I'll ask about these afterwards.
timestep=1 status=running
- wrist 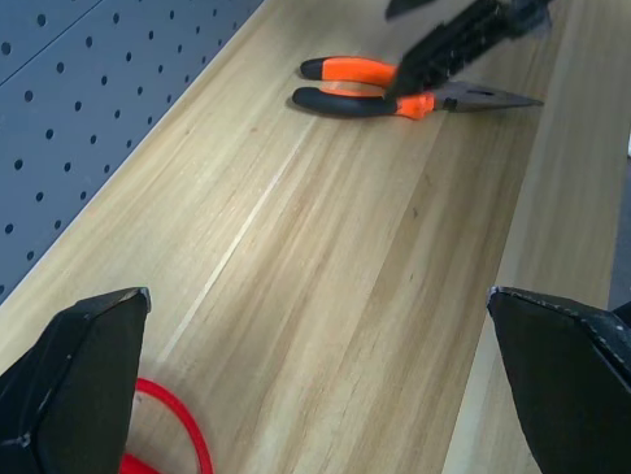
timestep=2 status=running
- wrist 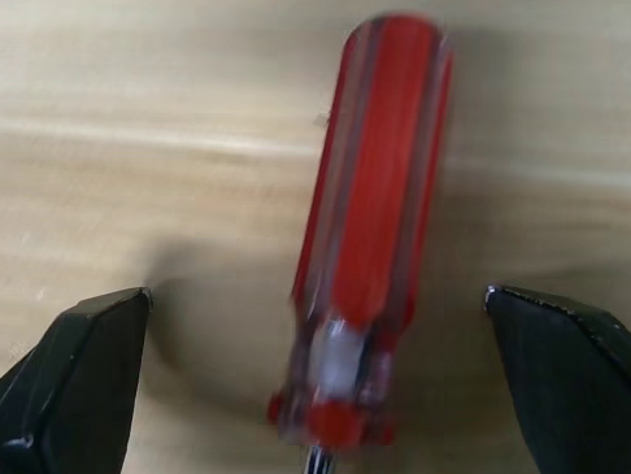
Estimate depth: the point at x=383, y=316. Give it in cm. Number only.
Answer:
8.8
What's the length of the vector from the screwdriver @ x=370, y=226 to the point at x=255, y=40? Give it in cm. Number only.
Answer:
6.4
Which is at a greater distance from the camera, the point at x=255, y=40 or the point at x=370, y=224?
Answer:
point at x=255, y=40
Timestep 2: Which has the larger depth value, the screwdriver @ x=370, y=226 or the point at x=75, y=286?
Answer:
point at x=75, y=286
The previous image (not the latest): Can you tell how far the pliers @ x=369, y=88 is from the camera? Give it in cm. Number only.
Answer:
36.8
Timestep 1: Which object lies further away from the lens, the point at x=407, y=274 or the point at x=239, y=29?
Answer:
point at x=239, y=29
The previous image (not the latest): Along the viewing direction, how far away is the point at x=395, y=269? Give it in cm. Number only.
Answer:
27.6
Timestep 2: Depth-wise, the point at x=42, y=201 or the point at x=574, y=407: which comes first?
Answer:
point at x=574, y=407
